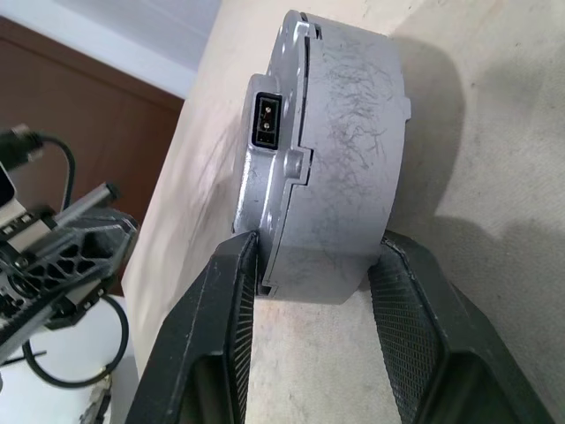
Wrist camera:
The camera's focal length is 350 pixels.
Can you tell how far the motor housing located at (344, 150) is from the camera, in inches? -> 3.1 in.
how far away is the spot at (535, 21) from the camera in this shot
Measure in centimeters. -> 8.5 cm.
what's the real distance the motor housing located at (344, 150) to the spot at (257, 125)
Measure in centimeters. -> 2.7 cm.
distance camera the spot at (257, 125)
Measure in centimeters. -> 9.3 cm.
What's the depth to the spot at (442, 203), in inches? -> 3.8 in.
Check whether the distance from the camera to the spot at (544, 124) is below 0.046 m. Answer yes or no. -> No.
